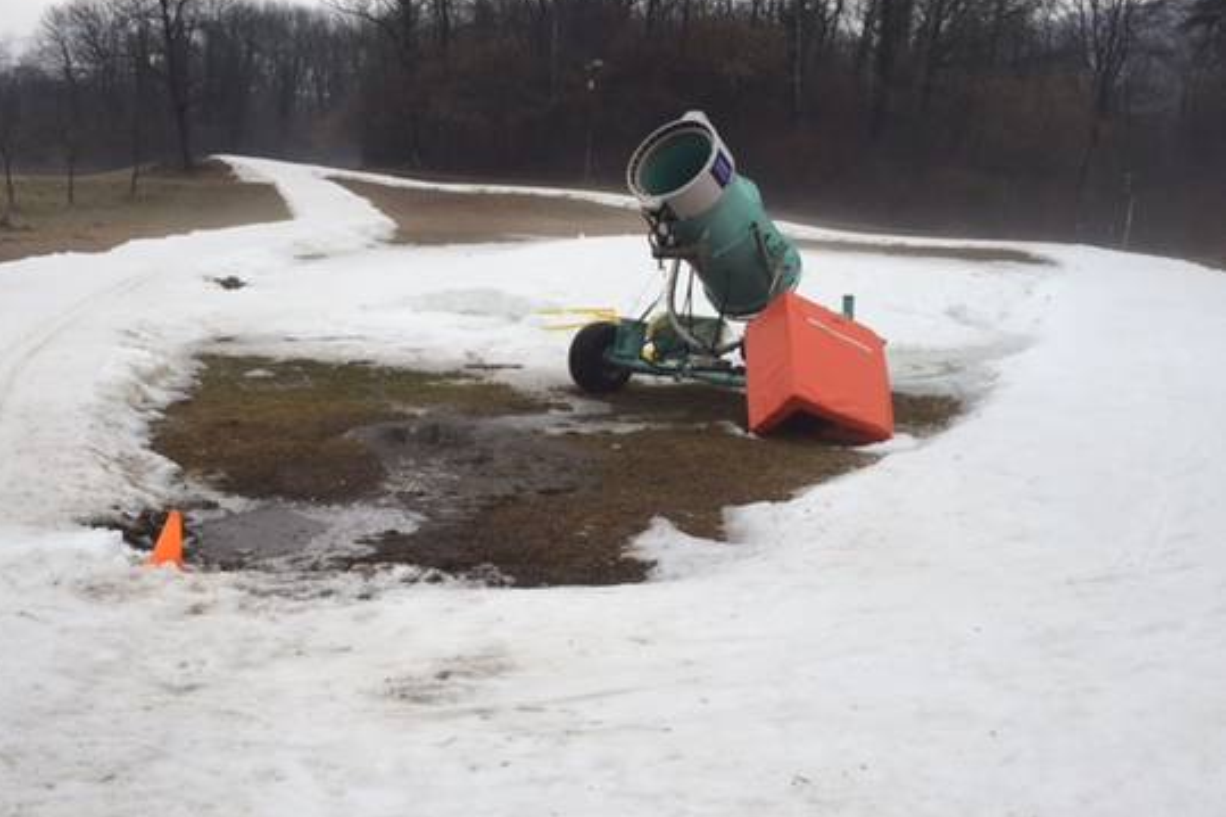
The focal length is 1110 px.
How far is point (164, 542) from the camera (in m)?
6.035
